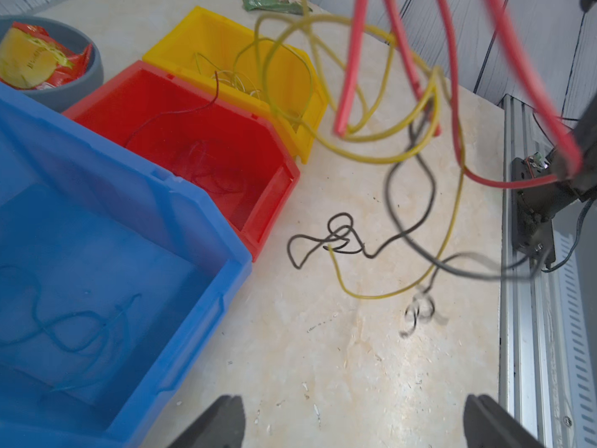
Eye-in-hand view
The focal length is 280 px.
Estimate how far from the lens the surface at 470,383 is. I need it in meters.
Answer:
0.269 m.
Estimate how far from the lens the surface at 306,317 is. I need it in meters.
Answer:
0.284 m.
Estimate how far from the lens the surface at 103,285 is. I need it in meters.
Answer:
0.275 m.
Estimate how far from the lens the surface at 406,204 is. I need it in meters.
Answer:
0.378 m.
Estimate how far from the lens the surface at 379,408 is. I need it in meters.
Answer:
0.249 m.
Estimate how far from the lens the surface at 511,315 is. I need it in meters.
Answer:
0.314 m.
